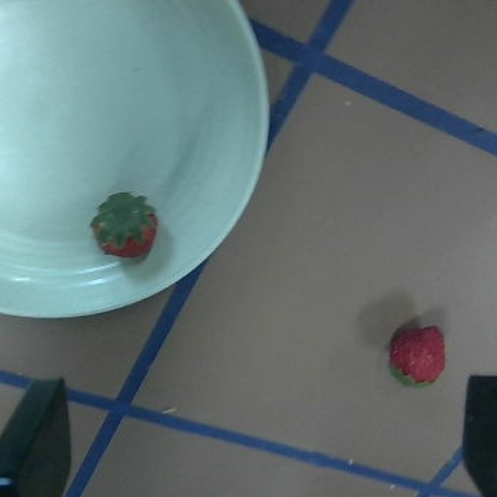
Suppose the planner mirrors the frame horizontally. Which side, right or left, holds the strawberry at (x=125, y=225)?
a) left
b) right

b

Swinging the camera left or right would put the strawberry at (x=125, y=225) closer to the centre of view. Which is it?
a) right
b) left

b

